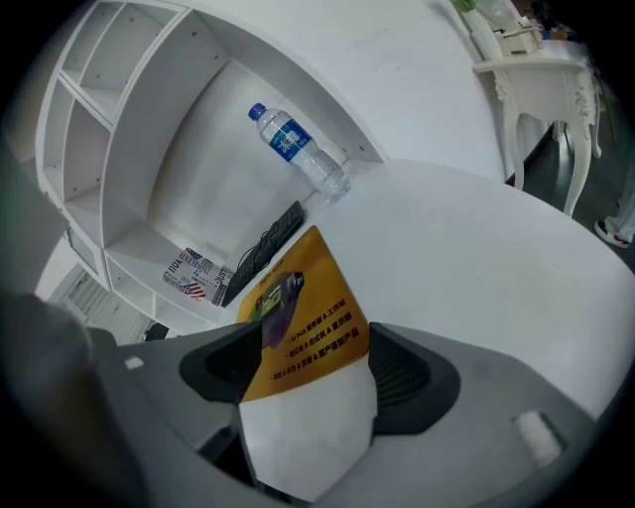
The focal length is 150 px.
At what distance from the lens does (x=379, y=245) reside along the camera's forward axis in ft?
0.494

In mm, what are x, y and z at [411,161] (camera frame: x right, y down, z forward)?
(145, -141, 189)

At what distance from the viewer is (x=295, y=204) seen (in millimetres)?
428

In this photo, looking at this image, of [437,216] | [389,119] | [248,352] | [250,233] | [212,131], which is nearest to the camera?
[248,352]

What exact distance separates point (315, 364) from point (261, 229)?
1.846 feet

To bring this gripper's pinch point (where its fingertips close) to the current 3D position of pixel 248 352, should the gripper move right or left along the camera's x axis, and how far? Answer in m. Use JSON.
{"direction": "left", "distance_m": 0.029}

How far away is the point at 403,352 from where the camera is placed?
5.1 centimetres

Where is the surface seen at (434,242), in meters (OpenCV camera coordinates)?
(0.098, -0.008, 0.107)

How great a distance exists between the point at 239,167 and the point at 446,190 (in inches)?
21.99

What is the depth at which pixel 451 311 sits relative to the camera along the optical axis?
73 mm

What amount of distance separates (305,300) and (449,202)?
191mm

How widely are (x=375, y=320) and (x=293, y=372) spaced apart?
0.321 feet

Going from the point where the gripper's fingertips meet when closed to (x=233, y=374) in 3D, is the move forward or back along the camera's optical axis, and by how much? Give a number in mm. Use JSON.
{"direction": "back", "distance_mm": 55}

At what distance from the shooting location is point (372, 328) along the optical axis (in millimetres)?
78

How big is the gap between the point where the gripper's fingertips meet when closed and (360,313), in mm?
46

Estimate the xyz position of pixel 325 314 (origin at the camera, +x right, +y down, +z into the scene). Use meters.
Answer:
(0.008, 0.063, 0.145)

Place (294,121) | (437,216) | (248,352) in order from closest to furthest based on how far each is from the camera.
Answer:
(248,352) < (437,216) < (294,121)

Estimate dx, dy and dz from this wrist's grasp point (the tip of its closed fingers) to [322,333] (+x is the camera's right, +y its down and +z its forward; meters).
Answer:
(0.012, 0.025, 0.026)

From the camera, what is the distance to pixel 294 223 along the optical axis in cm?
35.5

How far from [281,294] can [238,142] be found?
19.37 inches

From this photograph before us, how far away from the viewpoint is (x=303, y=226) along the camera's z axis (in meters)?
0.348

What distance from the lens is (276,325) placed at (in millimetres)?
192

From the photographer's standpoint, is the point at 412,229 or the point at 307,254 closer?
the point at 412,229

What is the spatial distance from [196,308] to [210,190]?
1.439 feet

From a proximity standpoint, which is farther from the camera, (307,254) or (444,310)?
(307,254)

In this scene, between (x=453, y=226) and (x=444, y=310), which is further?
(x=453, y=226)

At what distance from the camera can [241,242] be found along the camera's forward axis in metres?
0.618
